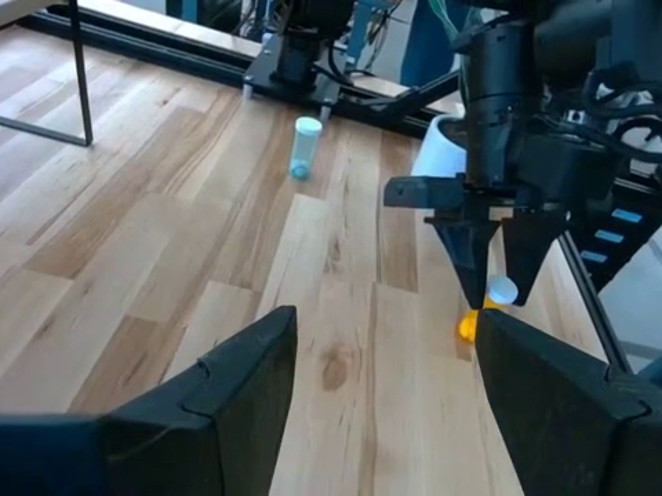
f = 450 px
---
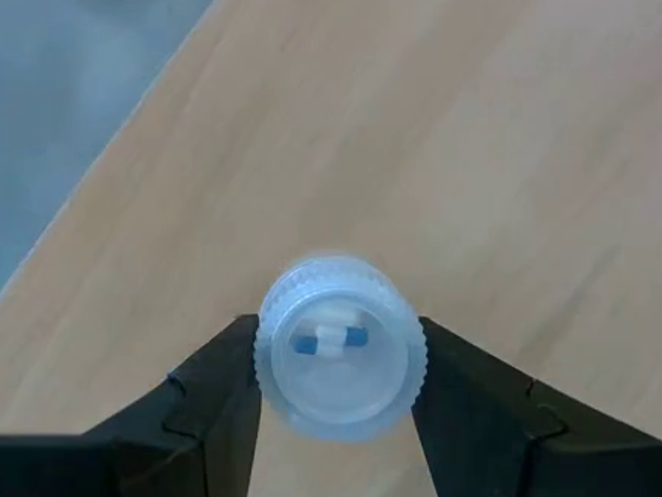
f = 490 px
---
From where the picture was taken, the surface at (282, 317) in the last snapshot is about 8.5 cm away.
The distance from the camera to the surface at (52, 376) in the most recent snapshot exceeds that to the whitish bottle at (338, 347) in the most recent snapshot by 5.8 cm.
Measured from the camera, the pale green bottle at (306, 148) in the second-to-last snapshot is 47.2 cm away.
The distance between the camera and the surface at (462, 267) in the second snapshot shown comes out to 15.2 cm.
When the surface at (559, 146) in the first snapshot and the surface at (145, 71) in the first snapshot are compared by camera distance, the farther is the surface at (145, 71) in the first snapshot.
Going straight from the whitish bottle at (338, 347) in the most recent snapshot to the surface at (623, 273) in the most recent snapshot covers 10.9 cm.
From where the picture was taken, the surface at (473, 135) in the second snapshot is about 15.5 cm away.
